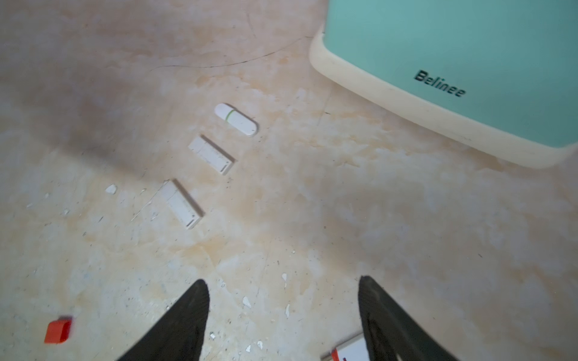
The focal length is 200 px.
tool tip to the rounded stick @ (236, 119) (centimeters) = 20.2
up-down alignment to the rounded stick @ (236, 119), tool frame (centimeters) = 3.3 up
